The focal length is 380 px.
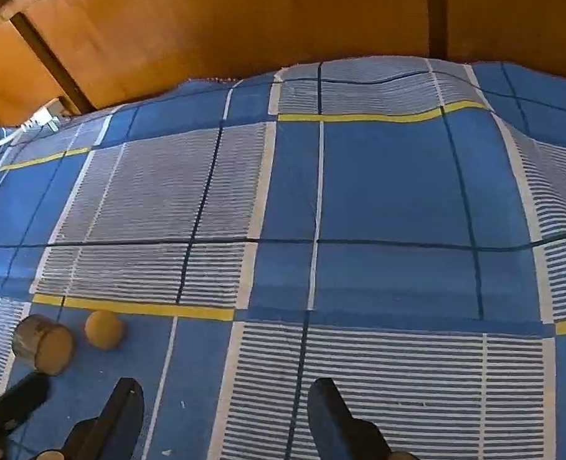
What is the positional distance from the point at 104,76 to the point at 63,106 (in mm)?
76

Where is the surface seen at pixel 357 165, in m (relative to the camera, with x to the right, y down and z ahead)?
(0.049, -0.043, 0.249)

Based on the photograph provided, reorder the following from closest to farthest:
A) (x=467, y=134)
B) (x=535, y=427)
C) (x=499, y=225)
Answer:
(x=535, y=427) → (x=499, y=225) → (x=467, y=134)

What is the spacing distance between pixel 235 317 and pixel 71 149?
0.265 meters

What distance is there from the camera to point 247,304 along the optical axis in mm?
209

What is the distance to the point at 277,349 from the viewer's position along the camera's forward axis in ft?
0.627

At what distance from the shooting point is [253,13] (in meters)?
0.303

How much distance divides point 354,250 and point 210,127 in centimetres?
16.0

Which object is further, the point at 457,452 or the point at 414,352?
the point at 414,352

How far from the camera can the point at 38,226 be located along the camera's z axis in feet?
0.939

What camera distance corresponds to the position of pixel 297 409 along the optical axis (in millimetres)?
172

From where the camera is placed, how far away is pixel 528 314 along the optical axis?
6.80 inches

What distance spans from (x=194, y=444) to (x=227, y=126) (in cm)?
22.9

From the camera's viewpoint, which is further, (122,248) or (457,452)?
(122,248)

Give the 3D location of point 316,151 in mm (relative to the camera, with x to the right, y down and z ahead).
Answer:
(24, -54, 262)

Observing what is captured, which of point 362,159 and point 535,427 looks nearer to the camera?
point 535,427

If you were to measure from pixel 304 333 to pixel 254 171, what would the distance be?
0.398ft

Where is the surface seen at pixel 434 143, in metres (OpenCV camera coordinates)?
(0.105, -0.061, 0.245)

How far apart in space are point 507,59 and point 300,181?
0.254 metres

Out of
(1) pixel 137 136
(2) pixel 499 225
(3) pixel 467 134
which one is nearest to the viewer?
(2) pixel 499 225

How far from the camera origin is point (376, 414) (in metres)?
0.163

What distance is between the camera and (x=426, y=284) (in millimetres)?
195

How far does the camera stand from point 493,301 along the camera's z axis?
0.181 m
